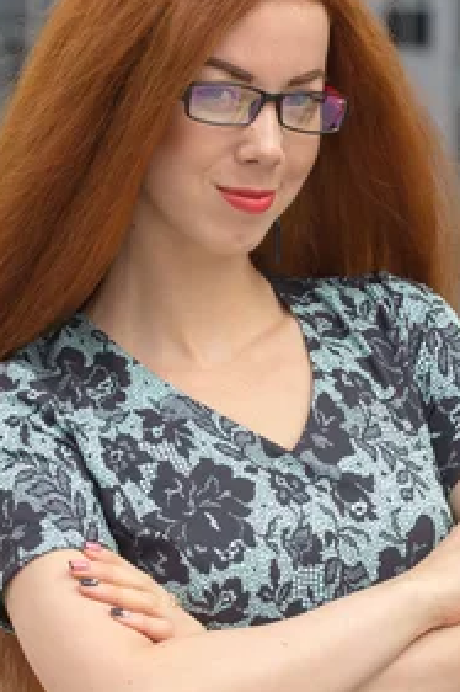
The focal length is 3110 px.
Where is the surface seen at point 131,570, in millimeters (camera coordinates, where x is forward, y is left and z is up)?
(2603, 82, -187)

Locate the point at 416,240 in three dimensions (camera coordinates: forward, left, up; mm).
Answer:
(3009, -181, 102)

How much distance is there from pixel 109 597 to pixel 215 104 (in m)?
0.43

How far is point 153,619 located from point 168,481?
0.15 meters

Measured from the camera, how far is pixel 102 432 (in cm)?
269

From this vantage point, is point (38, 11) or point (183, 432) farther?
point (38, 11)

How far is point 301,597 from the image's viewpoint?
2.64m

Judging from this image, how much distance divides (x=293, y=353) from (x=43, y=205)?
0.87 ft

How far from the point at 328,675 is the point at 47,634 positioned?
9.6 inches

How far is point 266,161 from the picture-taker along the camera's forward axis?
2.69 m

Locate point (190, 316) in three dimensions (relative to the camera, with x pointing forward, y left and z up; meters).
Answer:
(2.78, 0.04, 0.03)

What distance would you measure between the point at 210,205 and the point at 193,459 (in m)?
0.22

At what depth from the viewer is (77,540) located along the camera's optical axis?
260 cm

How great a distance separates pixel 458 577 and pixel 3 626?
40cm

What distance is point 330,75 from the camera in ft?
9.44

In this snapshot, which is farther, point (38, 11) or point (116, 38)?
point (38, 11)

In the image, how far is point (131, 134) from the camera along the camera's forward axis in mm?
2677

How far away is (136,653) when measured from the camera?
255 centimetres

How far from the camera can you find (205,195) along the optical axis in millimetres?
2702

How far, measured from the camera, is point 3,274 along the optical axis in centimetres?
277
